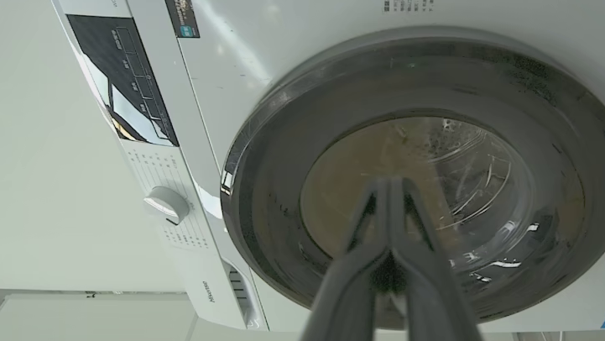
The range from the camera to the spot at pixel column 189, row 214 is 60.7cm.
In this photo, of the spot at pixel column 39, row 58 and the spot at pixel column 258, row 222, the one closer to the camera is the spot at pixel column 258, row 222.
In camera coordinates, the spot at pixel column 581, row 16 has a depth of 34.6cm.
